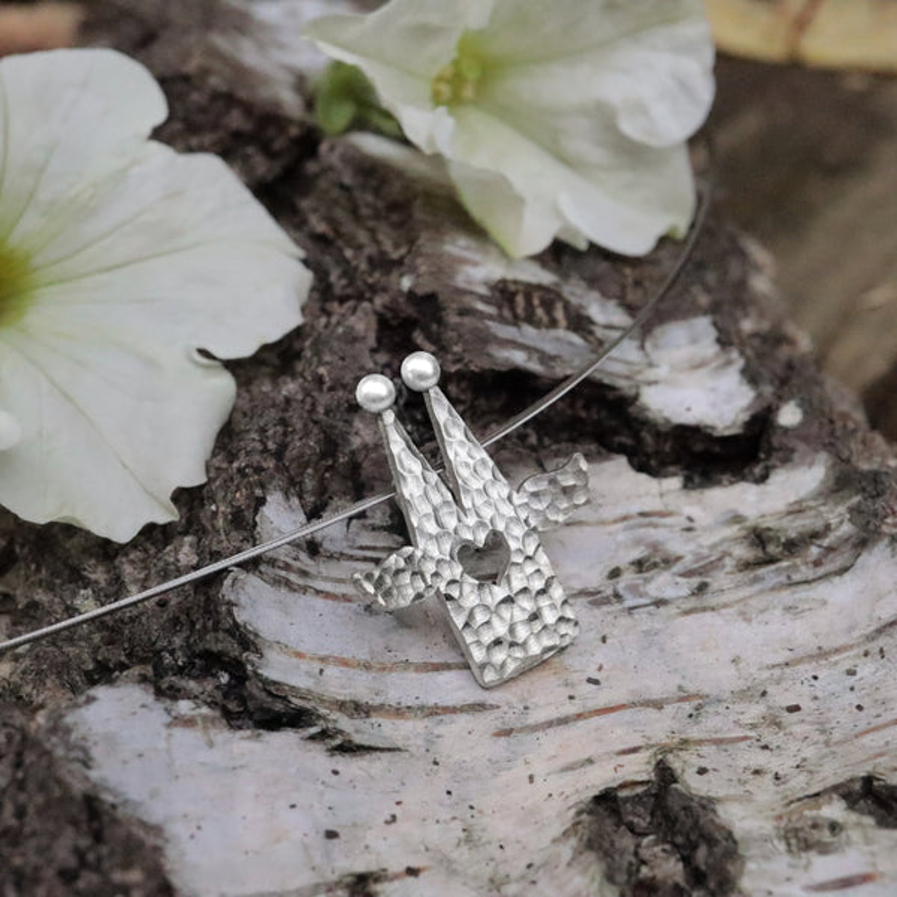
measured depth of the heart cutout in pendant @ column 486, row 558	6.4 inches
the hammered silver pendant @ column 474, row 537 camera range	6.2 inches
the yellow flower center @ column 459, row 76 depth value	7.0 inches
